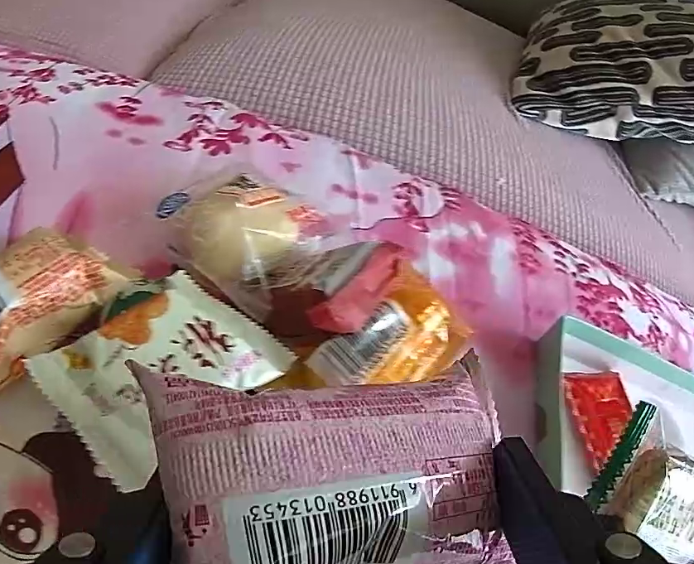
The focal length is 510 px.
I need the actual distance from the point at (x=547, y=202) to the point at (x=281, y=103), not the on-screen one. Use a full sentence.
Measured point to point, the point at (x=547, y=202) and the point at (x=281, y=103) are 0.246 meters apart.
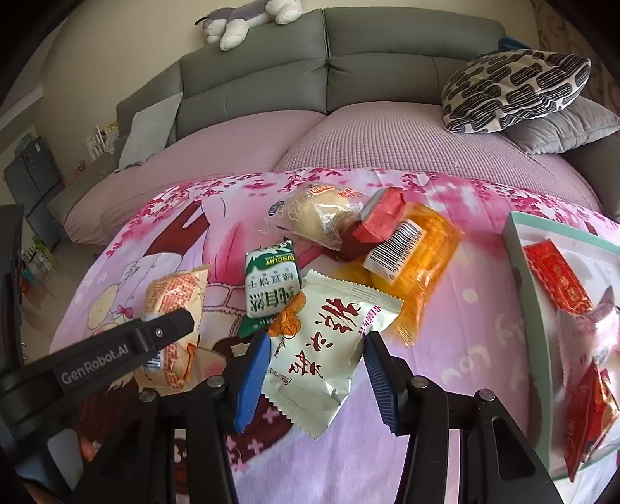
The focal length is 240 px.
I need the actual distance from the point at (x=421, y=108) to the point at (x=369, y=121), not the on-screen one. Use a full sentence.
Measured point to point, the point at (x=421, y=108) and the point at (x=369, y=121) are 0.229 meters apart.
